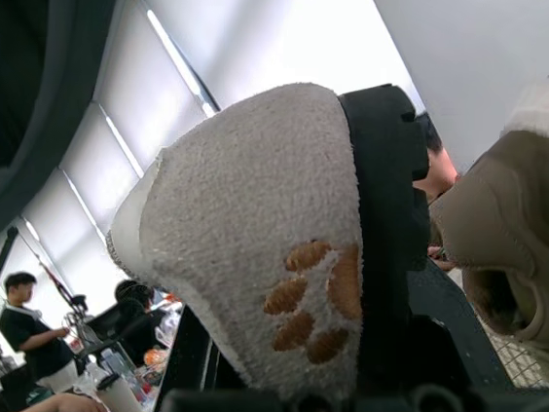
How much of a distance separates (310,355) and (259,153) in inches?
1.33

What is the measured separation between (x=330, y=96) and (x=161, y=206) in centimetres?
3.5

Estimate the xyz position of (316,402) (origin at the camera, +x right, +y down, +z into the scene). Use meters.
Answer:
(0.006, 0.030, 0.056)

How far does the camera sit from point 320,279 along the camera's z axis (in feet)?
0.190

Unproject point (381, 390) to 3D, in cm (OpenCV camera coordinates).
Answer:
(1.8, 3.1, 6.4)

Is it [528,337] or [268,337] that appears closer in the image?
[268,337]

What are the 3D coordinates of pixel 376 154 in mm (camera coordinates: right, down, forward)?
(17, -9, 63)

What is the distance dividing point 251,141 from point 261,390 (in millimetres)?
41

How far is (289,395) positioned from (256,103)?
5.1 cm

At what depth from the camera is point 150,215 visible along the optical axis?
0.063m

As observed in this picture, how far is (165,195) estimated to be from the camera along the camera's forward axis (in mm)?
64

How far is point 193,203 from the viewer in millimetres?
61

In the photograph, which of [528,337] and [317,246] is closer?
[317,246]

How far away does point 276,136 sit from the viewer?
64 millimetres

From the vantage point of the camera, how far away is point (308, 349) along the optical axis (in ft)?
0.198

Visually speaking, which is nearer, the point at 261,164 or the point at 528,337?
the point at 261,164

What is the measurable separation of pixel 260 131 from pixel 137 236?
0.088ft

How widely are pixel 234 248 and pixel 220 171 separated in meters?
0.013

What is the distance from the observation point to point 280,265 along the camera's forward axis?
0.058 metres

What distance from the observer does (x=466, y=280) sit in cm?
22.3

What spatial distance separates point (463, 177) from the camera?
0.623 ft
